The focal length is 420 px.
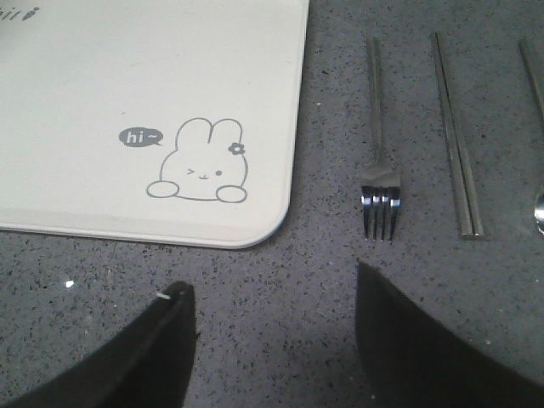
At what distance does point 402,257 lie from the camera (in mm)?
253

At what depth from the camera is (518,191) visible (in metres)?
0.272

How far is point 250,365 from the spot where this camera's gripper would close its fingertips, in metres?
0.125

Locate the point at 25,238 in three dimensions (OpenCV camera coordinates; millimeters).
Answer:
(-156, 28, 271)

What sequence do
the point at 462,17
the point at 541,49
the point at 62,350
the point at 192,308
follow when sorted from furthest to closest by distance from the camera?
the point at 462,17 > the point at 541,49 > the point at 62,350 > the point at 192,308

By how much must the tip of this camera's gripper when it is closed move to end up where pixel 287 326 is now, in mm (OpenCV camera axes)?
(7, 42, 118)

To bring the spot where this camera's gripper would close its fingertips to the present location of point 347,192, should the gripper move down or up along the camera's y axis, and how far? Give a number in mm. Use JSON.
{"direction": "up", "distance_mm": 33}

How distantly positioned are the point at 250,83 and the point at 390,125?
112mm

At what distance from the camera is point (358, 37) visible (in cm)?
35.5

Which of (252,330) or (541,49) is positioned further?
(541,49)

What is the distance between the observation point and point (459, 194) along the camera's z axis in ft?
0.888

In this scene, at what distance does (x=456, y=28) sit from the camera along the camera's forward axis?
356mm

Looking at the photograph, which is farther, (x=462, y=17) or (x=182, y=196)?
(x=462, y=17)

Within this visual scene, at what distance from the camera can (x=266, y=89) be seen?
0.325 meters

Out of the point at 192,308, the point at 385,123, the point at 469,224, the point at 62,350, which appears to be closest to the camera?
the point at 192,308

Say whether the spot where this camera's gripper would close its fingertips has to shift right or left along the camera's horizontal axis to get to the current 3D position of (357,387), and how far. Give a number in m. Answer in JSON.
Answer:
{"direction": "right", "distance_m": 0.042}

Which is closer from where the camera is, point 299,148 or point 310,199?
point 310,199

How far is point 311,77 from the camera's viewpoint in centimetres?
33.3

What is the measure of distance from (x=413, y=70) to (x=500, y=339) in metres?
0.206

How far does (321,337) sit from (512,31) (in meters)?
0.299

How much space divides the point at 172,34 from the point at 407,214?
0.247 meters

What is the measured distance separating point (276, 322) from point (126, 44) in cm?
26.4

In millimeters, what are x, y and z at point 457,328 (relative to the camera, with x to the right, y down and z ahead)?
(103, 73, 230)

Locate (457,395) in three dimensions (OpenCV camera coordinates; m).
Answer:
(0.028, 0.030, 0.062)

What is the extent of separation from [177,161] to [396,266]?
0.161m

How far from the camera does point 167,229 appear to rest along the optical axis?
0.265 m

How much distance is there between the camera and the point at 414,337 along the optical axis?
8.1 centimetres
